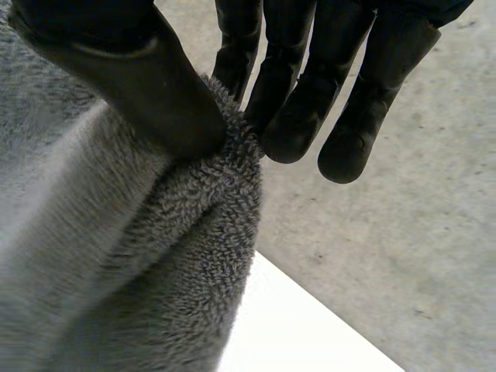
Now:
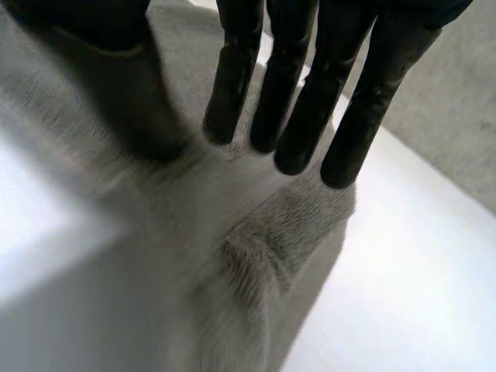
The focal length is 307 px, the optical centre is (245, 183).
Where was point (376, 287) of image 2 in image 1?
out of view
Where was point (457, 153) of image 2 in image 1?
[400, 338]
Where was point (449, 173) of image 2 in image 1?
[397, 357]
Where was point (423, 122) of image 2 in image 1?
[364, 306]
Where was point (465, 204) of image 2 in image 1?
out of view
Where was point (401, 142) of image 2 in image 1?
[347, 325]
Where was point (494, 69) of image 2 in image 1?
[412, 262]
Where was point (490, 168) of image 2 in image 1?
[434, 354]
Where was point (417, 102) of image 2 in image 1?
[355, 287]
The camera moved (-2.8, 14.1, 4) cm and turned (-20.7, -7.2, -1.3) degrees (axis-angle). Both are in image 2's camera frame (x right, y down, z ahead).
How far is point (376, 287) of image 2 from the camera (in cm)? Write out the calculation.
Same point in image 1: out of view, so can't triangulate
Depth by eye ≈ 23.6 cm
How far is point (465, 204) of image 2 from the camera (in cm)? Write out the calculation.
Same point in image 1: out of view, so can't triangulate
Depth by eye ≈ 51.1 cm
